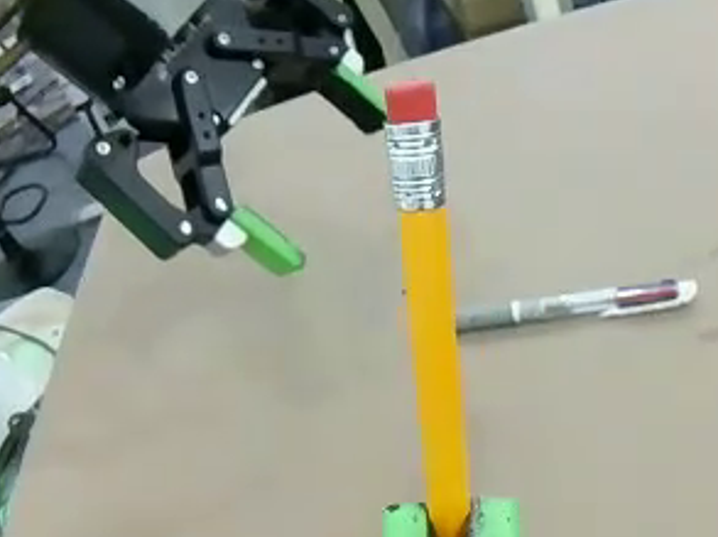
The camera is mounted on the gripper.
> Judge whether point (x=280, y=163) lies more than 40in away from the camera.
nope
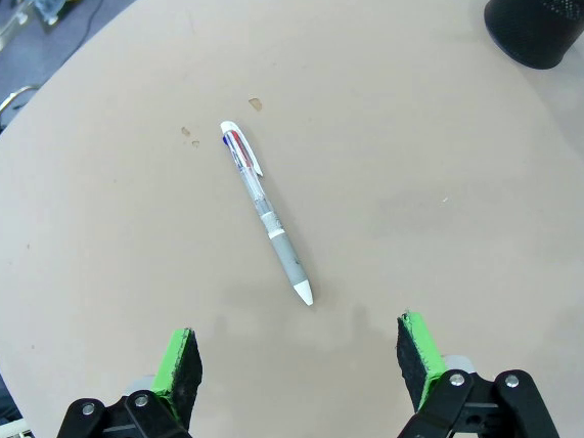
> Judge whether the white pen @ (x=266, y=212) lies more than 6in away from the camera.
yep
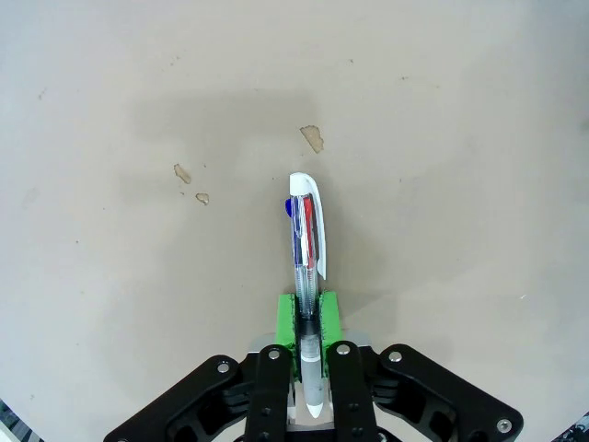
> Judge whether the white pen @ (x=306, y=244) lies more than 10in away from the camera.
nope
